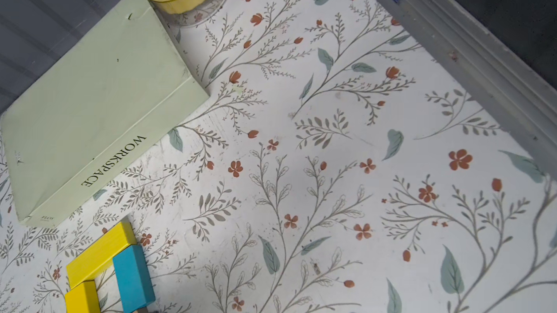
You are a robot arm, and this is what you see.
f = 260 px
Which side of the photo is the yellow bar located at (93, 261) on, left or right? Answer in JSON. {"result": "left"}
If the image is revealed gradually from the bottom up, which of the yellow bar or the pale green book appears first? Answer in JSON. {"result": "the yellow bar"}
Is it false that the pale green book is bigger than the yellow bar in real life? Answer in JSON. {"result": "no"}
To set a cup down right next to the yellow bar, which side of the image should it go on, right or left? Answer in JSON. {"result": "left"}
